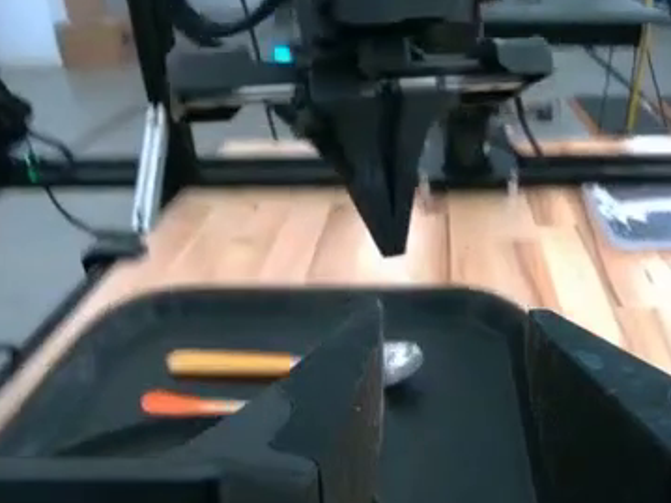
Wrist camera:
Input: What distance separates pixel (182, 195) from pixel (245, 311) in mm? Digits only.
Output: 293
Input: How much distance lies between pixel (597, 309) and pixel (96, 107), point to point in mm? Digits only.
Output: 4363
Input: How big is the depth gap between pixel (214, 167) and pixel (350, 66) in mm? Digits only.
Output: 546
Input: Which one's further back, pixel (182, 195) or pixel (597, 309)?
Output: pixel (182, 195)
